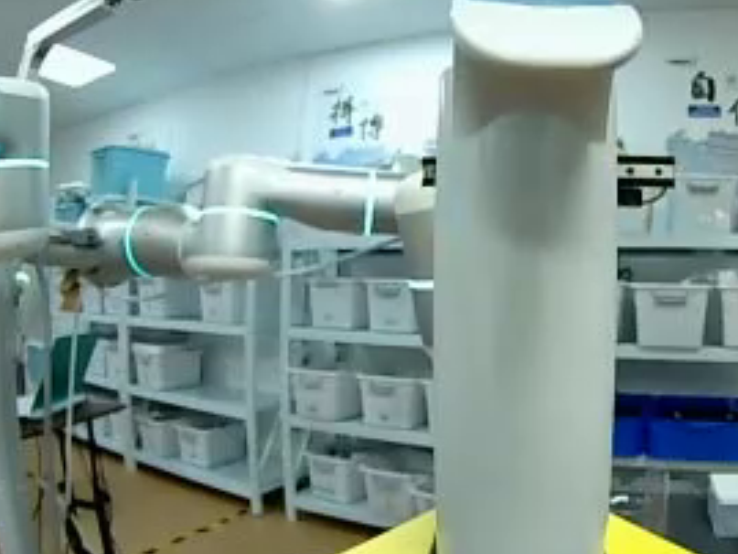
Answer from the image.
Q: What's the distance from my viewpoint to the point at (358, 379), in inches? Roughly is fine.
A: 102 in
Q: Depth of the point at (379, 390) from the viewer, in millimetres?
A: 2518 mm
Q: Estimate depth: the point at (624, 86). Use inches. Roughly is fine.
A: 99 in
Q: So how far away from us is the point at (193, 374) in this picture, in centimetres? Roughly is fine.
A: 354 cm
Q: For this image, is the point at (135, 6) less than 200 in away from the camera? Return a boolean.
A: True
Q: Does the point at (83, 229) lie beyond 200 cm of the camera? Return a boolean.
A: False
